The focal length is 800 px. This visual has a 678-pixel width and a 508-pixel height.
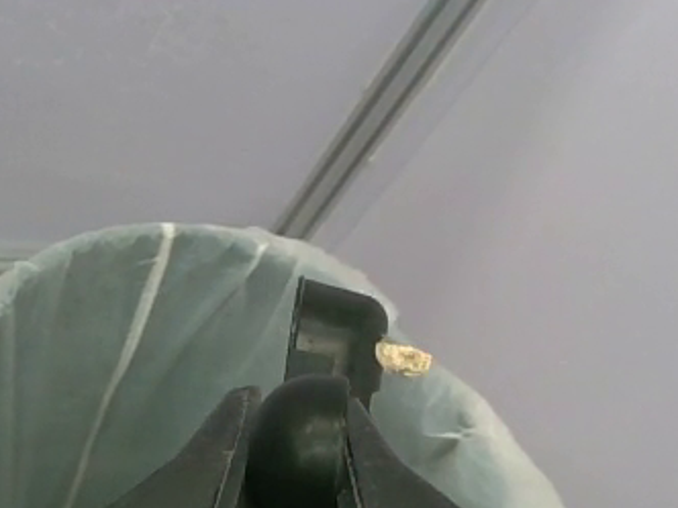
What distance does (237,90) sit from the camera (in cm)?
68.4

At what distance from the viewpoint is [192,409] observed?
396 mm

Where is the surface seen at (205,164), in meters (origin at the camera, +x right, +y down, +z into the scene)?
(-0.122, -0.081, 0.733)

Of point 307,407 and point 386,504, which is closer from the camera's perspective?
point 386,504

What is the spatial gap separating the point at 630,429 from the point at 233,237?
35.8 cm

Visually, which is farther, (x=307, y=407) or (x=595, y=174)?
(x=595, y=174)

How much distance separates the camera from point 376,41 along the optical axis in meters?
0.71

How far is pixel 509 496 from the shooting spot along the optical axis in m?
0.34

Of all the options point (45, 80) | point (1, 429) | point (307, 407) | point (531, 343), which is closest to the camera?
point (307, 407)

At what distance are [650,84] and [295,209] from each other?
0.37 m

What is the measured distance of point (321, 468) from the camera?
0.11m

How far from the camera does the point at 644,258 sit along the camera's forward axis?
57.9 centimetres

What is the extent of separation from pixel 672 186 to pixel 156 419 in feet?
1.27

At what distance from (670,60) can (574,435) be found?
279 millimetres

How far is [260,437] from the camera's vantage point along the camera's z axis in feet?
0.36

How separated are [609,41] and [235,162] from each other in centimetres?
33.3

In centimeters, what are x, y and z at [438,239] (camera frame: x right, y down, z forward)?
(8.8, -1.2, 72.3)

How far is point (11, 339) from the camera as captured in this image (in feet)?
0.93

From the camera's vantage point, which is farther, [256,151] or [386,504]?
[256,151]

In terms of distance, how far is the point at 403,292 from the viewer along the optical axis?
0.75 metres

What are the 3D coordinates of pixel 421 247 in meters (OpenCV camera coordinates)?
(0.075, -0.005, 0.737)

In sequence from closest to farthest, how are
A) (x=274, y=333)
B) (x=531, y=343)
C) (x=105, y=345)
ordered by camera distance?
(x=105, y=345)
(x=274, y=333)
(x=531, y=343)

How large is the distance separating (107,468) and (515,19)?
48.3cm
